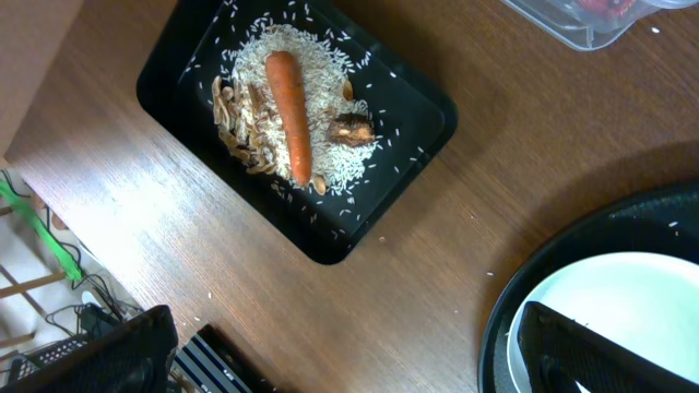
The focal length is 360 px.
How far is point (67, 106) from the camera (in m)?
0.424
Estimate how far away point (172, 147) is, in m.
0.398
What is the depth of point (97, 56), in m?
0.402
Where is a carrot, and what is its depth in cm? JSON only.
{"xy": [282, 69], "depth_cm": 31.9}
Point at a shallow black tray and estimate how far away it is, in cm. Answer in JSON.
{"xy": [186, 60], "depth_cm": 37.0}
